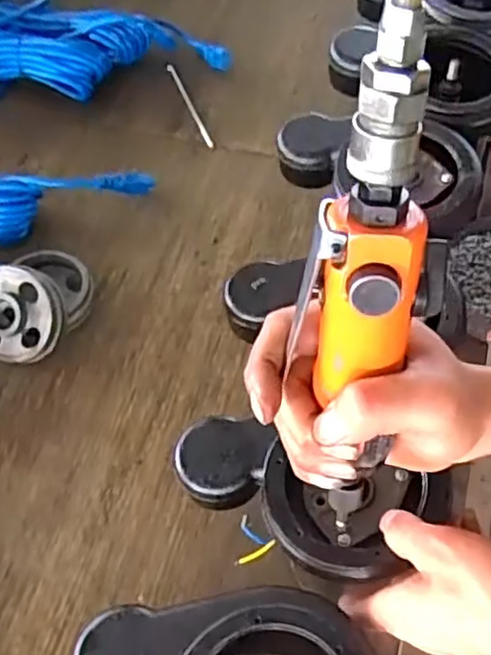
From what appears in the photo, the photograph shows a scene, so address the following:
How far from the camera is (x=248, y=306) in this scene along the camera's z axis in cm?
47.9

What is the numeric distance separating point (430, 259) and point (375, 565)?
19.4cm

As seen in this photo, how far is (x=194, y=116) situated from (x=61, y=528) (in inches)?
20.83

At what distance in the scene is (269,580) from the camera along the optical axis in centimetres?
53.1

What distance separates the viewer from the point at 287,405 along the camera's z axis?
0.288 meters

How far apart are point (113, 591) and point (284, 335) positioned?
36.8cm

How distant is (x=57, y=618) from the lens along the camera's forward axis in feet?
1.799

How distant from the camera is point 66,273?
75.1cm

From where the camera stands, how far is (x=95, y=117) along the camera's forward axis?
2.997ft

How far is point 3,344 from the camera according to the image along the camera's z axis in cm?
68.0

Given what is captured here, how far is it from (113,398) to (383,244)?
48.4 cm

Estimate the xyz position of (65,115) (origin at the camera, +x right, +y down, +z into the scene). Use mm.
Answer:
(-213, -252, 914)

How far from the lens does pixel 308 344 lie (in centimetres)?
29.7

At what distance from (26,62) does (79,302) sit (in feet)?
1.140

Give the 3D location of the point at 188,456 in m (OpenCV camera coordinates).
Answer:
(-0.033, 0.083, 0.410)

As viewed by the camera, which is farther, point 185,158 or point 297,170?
point 185,158

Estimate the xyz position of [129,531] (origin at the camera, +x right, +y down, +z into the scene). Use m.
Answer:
(-0.098, 0.182, 0.578)

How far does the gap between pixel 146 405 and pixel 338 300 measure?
1.444ft

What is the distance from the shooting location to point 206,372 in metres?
0.669
